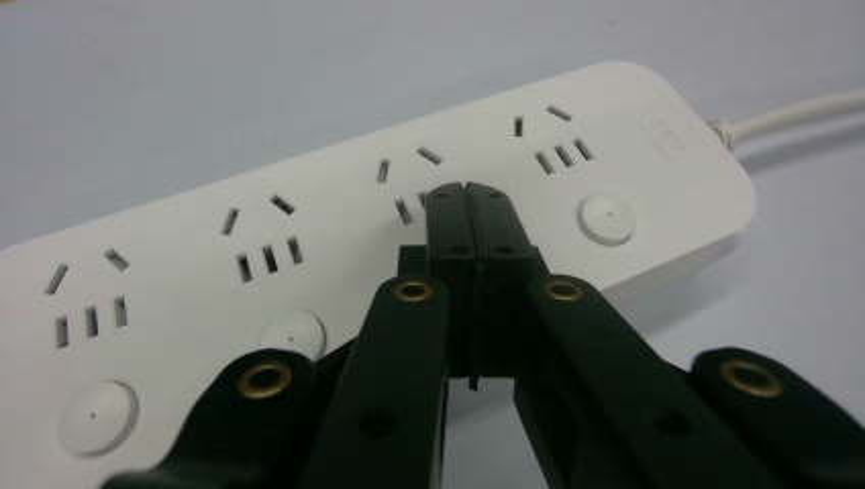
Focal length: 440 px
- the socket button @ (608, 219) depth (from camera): 5 in
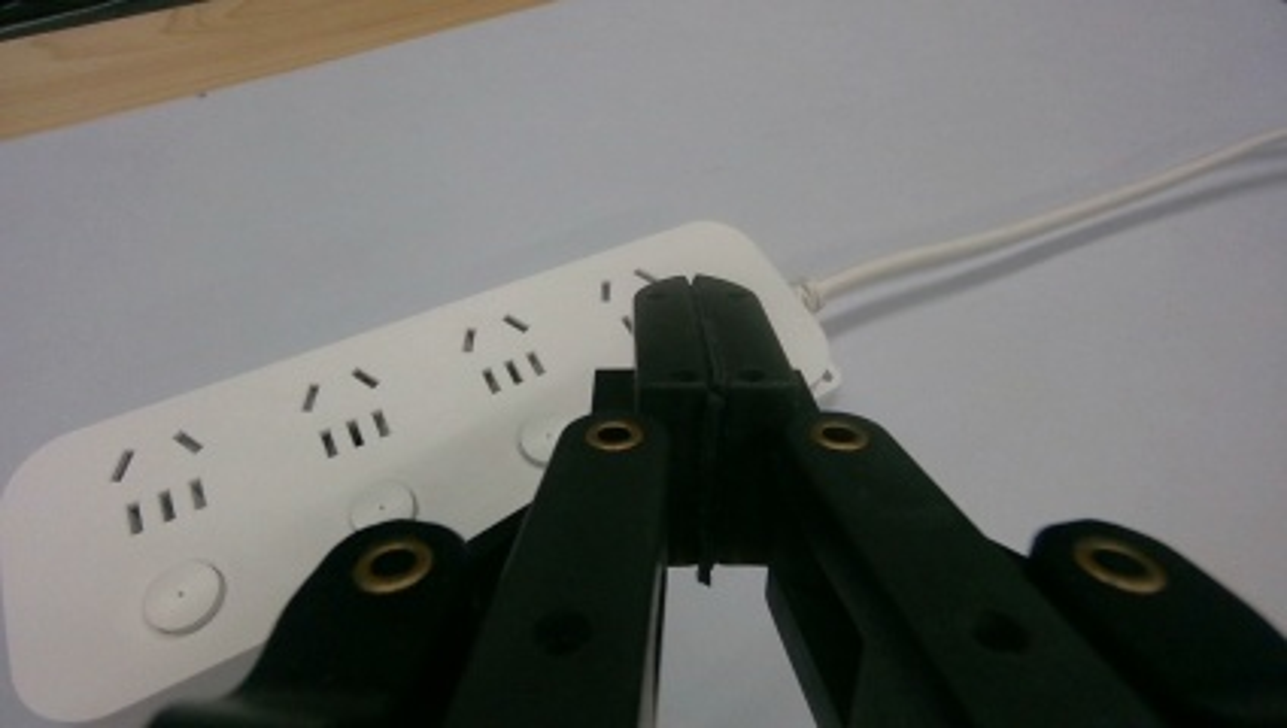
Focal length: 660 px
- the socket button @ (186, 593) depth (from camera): 5 in
